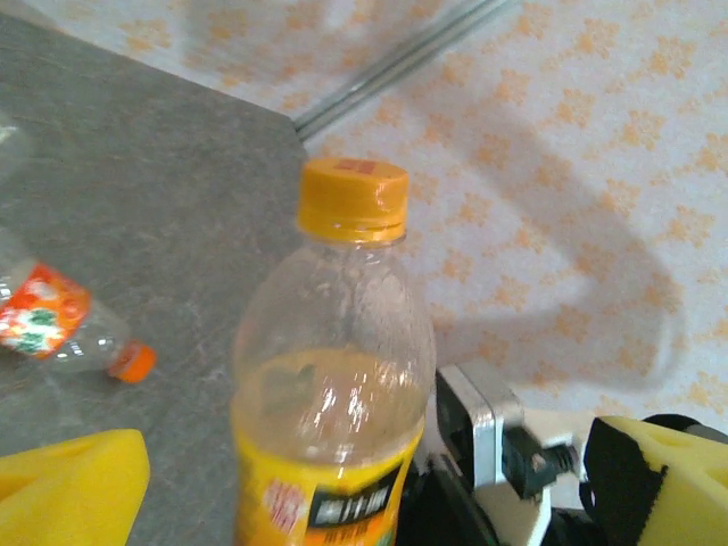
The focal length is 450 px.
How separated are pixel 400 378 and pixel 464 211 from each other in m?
0.601

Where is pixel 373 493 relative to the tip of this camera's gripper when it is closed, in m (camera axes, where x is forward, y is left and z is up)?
(0.053, -0.004, -0.037)

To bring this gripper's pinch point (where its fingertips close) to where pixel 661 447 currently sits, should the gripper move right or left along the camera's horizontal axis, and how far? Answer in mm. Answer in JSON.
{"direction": "right", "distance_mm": 49}

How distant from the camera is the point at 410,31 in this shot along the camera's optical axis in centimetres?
68.0

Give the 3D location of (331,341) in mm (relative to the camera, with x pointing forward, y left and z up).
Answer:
(140, 8, -21)

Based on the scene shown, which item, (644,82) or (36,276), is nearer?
(36,276)

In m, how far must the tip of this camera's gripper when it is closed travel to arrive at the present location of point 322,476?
0.052

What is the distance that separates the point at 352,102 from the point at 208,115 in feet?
0.876

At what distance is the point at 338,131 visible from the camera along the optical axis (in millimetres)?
801

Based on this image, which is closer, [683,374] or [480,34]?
[683,374]

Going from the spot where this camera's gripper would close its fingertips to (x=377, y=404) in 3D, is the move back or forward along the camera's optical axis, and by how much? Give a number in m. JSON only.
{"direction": "forward", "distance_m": 0.047}

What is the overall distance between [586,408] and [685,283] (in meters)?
0.219

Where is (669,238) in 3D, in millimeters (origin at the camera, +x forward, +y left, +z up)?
(585, -411, 47)

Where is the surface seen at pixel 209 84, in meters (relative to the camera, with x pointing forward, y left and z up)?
(0.612, 0.204, 0.261)

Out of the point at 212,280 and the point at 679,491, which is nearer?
the point at 679,491

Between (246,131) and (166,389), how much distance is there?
406 millimetres

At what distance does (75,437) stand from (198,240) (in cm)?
23.3

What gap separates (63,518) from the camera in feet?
0.234

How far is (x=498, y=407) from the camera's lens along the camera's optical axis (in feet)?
0.587

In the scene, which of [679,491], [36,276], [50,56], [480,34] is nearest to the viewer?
[679,491]

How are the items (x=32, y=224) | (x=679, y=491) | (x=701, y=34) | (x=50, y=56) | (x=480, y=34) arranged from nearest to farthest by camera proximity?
1. (x=679, y=491)
2. (x=32, y=224)
3. (x=50, y=56)
4. (x=701, y=34)
5. (x=480, y=34)

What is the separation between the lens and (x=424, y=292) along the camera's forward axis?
29.55 inches

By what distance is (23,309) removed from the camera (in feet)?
0.893

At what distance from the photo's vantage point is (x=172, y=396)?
391 millimetres

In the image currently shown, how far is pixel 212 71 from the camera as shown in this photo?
589 millimetres

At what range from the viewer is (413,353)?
14.9 cm

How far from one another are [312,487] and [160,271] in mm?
351
